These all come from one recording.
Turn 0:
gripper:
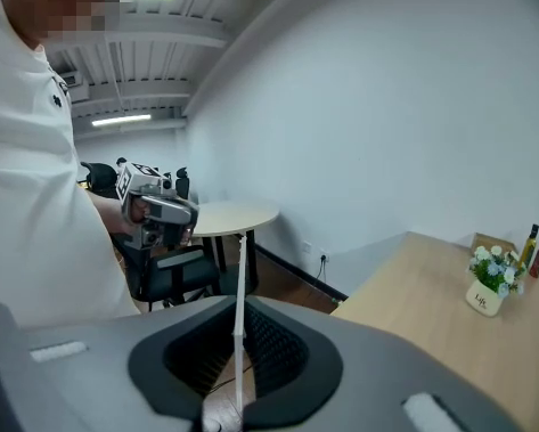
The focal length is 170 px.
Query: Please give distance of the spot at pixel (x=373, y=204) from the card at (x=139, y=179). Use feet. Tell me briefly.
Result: About 3.9 feet.
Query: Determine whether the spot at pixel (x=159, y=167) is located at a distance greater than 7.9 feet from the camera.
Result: yes
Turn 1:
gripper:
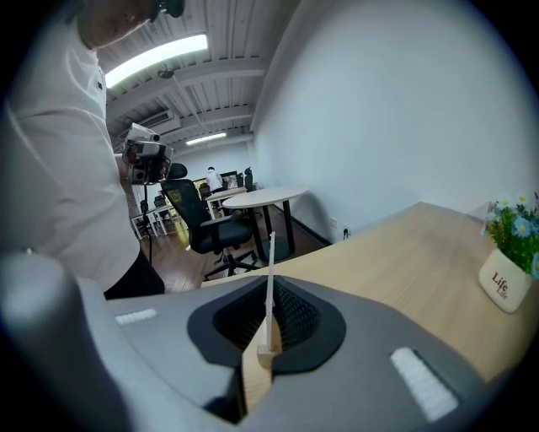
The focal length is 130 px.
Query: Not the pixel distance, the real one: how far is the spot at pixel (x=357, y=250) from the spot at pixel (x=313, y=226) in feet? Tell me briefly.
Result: Around 5.0 feet, point to point.
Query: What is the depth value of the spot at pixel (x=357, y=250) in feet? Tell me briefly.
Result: The depth is 0.9 feet.
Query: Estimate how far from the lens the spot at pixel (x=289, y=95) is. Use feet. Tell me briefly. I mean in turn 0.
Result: I'd estimate 4.2 feet.
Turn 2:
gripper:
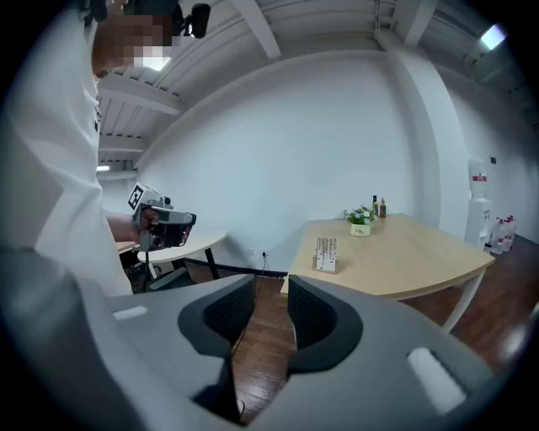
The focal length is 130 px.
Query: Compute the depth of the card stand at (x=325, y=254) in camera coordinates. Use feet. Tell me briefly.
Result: It's about 1.5 feet away.
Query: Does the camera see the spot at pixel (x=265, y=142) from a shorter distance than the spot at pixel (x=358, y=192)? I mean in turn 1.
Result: no
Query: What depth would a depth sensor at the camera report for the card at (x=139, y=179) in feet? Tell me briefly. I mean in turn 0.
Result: I'd estimate 0.8 feet.
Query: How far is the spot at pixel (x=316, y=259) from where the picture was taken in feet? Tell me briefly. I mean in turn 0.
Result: Around 5.0 feet.
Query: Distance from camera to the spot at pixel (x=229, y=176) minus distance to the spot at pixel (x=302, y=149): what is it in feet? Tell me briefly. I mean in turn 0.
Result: The spot at pixel (x=229, y=176) is farther by 3.7 feet.
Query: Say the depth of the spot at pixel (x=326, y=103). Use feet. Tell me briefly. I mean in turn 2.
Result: 3.1 feet, roughly.
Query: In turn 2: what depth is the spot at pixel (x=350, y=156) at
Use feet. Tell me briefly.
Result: Close to 3.3 feet.
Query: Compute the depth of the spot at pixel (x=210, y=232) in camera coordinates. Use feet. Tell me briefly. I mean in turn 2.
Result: Its depth is about 4.5 feet.
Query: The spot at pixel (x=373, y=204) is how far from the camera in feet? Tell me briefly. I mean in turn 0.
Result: That's 3.4 feet.
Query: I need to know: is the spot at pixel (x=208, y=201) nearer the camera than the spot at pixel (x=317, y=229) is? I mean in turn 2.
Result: no
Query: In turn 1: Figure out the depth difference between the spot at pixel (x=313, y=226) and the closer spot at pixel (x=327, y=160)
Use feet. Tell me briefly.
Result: Just about 2.1 feet.
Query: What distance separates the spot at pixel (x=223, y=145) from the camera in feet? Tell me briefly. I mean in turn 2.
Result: Maybe 4.8 feet.
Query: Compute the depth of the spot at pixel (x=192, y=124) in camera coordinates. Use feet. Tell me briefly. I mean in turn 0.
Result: Approximately 11.3 feet.
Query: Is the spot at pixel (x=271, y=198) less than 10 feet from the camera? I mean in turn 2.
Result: yes
